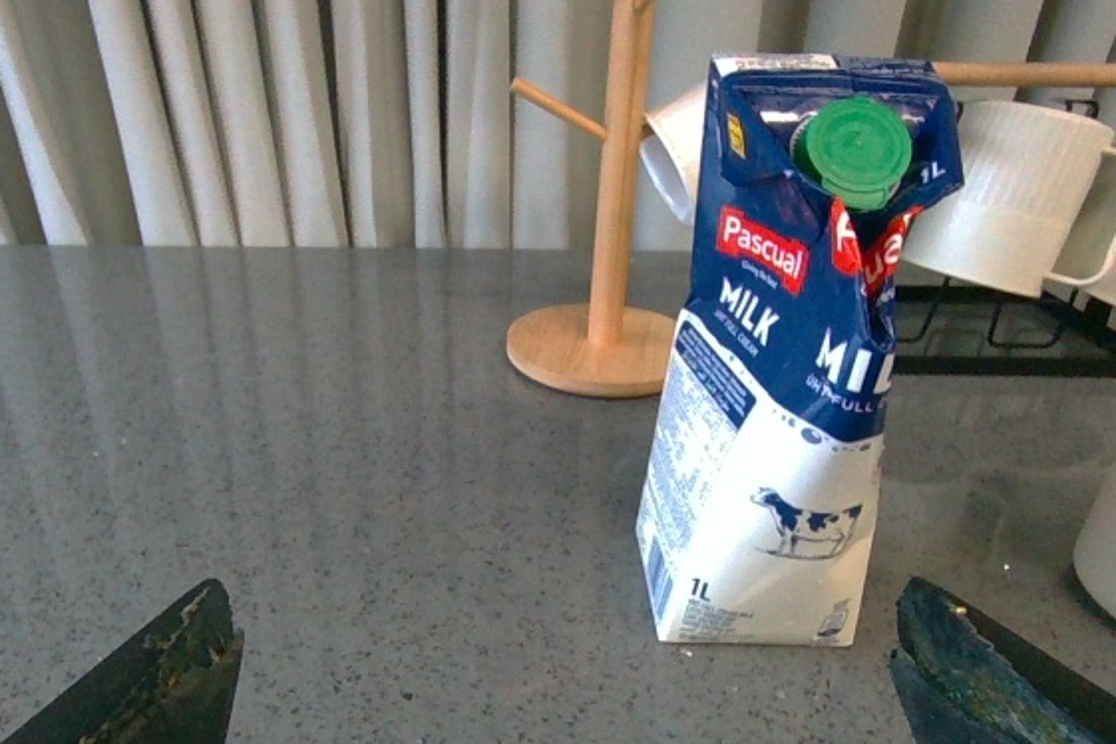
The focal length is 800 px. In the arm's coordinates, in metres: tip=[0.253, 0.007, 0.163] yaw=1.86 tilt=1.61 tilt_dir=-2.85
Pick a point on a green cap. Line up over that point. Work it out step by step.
Green cap: pixel (852, 148)
Going straight down, the gripper lands: below the picture
Offset right in the picture ~ 0.096 m
Offset up in the picture ~ 0.153 m
Picture right, in the arm's axes = (cos(yaw), sin(yaw)) = (cos(1.86), sin(1.86)) = (-0.285, 0.958)
Picture up, in the arm's axes = (-sin(yaw), cos(yaw)) = (-0.958, -0.285)
Move = offset right * picture right + offset up * picture up = 0.096 * (-0.285, 0.958) + 0.153 * (-0.958, -0.285) = (-0.174, 0.048) m
Goal = tip + move = (0.253, 0.007) + (-0.174, 0.048) = (0.079, 0.055) m
Distance to move = sqrt((-0.174)**2 + 0.048**2) = 0.180 m
Lined up before moving (within 0.02 m)? 0.180 >= 0.02, so no
